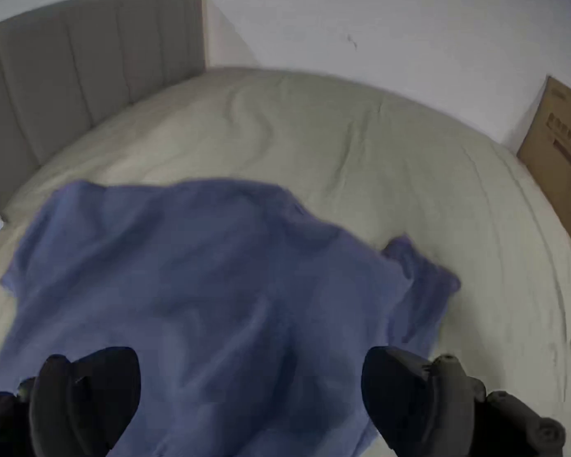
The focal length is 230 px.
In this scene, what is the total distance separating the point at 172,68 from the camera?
0.595 metres

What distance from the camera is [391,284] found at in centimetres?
17.6

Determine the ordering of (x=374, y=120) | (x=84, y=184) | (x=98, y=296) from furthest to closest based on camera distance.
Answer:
(x=374, y=120) > (x=84, y=184) > (x=98, y=296)

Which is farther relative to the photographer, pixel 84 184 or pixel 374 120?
pixel 374 120

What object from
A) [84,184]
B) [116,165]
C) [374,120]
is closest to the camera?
[84,184]

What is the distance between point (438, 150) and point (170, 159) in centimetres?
51.9

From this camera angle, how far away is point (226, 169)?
0.281 metres

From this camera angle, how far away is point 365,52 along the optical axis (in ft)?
2.337

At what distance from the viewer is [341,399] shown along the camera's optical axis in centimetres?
12.3

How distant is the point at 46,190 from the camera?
231 millimetres

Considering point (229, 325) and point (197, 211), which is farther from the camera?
point (197, 211)

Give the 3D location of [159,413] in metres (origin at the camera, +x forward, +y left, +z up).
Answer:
(0.101, 0.075, -0.116)

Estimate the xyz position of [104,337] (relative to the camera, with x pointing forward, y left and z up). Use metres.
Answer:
(0.123, 0.131, -0.080)

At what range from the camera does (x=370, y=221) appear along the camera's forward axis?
0.246 m

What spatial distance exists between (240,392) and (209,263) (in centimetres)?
10.1

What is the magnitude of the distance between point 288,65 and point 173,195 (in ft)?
2.859

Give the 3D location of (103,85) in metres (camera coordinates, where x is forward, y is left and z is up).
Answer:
(0.372, 0.411, 0.356)

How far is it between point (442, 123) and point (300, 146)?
612 mm

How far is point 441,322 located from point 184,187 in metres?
0.288

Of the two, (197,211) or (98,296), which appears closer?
(98,296)

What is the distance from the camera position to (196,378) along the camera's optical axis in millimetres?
120

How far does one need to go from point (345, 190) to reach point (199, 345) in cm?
22.9

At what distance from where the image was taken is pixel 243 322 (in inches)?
5.91
